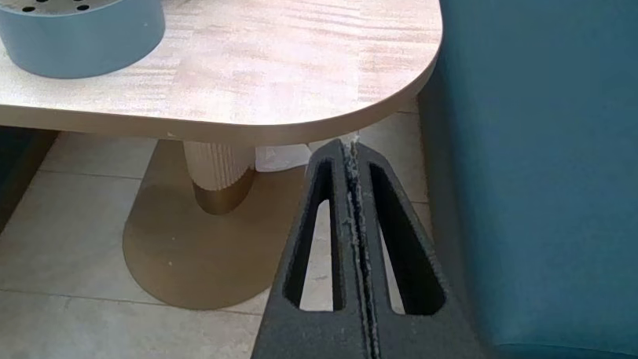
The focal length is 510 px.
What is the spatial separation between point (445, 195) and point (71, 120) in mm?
644

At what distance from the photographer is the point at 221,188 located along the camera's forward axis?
44.34 inches

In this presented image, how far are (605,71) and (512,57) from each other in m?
0.161

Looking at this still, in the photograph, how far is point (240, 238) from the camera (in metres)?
1.142

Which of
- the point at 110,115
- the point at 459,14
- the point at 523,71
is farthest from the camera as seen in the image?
the point at 459,14

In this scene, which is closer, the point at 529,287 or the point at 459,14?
the point at 529,287

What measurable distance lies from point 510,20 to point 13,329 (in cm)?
115.1

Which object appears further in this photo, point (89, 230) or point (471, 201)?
point (89, 230)

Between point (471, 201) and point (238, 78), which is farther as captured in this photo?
point (471, 201)

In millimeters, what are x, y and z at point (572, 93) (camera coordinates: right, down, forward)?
(421, -143, 857)

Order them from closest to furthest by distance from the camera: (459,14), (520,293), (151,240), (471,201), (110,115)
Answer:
(110,115) < (520,293) < (471,201) < (459,14) < (151,240)

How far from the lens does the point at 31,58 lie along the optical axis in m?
0.338

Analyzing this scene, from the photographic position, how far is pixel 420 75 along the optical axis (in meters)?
0.377

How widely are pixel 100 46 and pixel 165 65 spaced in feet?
0.151

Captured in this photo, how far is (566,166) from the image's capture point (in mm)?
747

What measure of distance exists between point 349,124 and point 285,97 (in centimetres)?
4.8

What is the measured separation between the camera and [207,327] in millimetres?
1008

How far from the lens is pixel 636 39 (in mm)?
979

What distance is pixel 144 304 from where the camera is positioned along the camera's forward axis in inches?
40.50

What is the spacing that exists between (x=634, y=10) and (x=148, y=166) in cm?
113.7

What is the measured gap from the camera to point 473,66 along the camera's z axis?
35.29 inches

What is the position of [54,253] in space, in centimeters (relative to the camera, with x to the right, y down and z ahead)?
(-58.3, 16.2, 108.6)

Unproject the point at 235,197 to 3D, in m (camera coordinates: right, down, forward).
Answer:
(-0.196, 0.042, 1.171)
